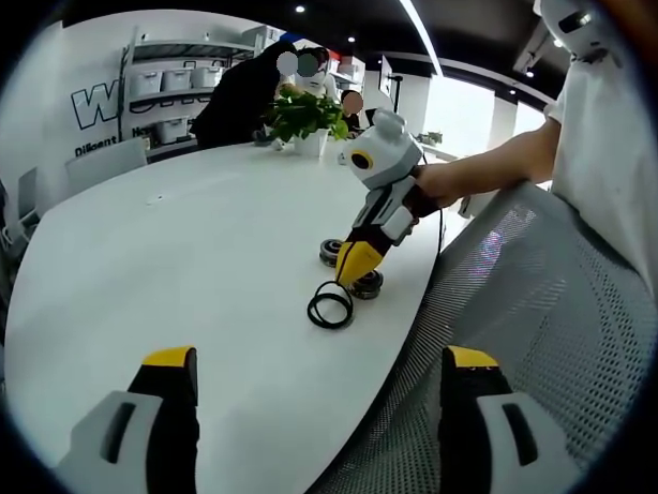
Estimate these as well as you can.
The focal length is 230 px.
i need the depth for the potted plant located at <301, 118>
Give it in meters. 0.784 meters
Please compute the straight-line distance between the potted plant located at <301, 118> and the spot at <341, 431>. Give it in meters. 0.926 meters
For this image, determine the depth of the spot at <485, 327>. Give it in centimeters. 15.9 centimeters
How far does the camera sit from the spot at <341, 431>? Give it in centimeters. 12.6 centimeters
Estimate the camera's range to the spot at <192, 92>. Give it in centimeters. 149.9 centimeters
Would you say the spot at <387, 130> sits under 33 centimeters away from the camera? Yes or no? yes
